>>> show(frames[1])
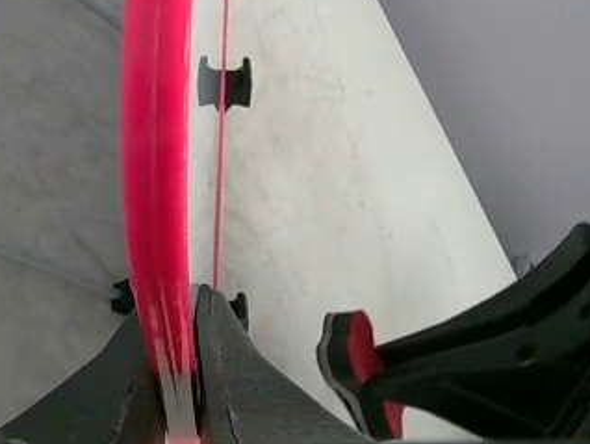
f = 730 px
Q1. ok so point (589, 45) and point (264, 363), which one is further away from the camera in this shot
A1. Ranking point (589, 45) and point (264, 363) by depth, the farther comes out as point (589, 45).

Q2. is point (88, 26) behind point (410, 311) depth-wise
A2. no

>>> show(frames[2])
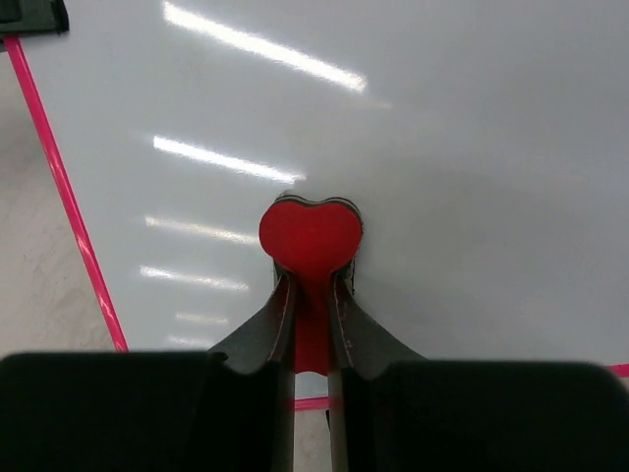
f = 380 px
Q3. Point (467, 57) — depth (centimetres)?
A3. Measured from the camera, point (467, 57) is 14.2 centimeters away.

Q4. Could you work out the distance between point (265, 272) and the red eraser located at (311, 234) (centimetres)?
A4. The distance separating point (265, 272) and the red eraser located at (311, 234) is roughly 3.6 centimeters.

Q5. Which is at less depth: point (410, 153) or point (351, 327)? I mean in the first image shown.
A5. In the comparison between point (410, 153) and point (351, 327), the closer to the camera is point (351, 327).

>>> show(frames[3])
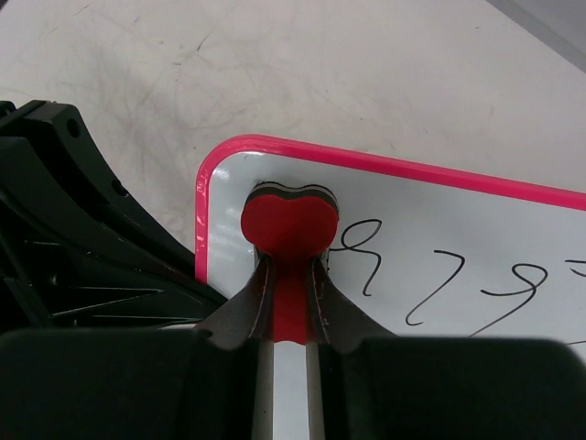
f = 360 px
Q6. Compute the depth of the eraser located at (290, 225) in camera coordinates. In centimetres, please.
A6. The distance between the lens and the eraser located at (290, 225) is 13.3 centimeters.

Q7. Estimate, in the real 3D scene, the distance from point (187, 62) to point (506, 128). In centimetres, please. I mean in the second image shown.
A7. The actual distance between point (187, 62) and point (506, 128) is close to 12.9 centimeters.

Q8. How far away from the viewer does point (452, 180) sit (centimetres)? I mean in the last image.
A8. From where the picture was taken, point (452, 180) is about 14.3 centimeters away.

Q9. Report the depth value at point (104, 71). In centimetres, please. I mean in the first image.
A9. The estimated depth of point (104, 71) from the camera is 36.5 centimeters.

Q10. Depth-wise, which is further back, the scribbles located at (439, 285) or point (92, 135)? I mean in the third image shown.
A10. Between the scribbles located at (439, 285) and point (92, 135), the one lying at greater depth is point (92, 135).

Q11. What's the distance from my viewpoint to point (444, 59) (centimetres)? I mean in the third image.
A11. From the look of it, point (444, 59) is 35.0 centimeters from the camera.

